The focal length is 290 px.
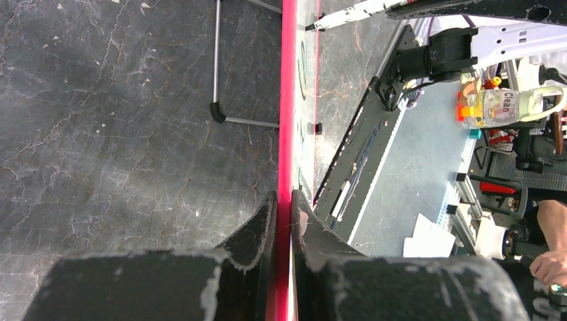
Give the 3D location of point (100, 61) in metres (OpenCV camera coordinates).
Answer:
(-0.170, -0.091, 0.259)

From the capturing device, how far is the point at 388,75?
1.872 feet

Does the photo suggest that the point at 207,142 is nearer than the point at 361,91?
Yes

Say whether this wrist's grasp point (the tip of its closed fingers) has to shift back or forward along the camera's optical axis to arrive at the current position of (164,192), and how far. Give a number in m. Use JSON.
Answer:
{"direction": "forward", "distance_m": 0.154}

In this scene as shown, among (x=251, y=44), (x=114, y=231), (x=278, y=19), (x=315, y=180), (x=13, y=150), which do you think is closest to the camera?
(x=13, y=150)

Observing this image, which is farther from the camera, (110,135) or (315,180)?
(315,180)

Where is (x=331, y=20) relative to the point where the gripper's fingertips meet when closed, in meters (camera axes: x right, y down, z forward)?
(0.031, -0.112, 0.041)

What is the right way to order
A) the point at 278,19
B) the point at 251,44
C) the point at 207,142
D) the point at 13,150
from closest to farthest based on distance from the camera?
the point at 13,150 → the point at 207,142 → the point at 251,44 → the point at 278,19

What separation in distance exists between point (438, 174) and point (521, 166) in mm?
3551

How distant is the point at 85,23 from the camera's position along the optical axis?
250mm

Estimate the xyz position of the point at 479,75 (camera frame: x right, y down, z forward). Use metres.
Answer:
(0.588, -0.265, 0.881)

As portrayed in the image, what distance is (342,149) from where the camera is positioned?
501mm

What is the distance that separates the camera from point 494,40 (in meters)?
0.453

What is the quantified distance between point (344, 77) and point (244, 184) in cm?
26.2

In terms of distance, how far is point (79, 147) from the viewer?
252 millimetres

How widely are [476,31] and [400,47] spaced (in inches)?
5.88

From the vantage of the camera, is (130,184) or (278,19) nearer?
(130,184)

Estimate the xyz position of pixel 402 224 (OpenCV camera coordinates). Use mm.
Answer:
(261, 143, 658)

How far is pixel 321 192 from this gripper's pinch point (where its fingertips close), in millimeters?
329

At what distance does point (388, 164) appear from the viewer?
603 millimetres

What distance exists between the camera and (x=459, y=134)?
2.885 feet

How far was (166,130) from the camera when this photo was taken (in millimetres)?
301

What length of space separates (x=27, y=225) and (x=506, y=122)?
108.7cm

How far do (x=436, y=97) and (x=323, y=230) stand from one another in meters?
0.787

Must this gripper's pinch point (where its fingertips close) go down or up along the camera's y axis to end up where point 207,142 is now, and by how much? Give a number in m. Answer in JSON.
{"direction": "up", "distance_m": 0.041}

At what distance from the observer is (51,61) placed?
0.236 m

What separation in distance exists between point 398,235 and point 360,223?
0.523 feet
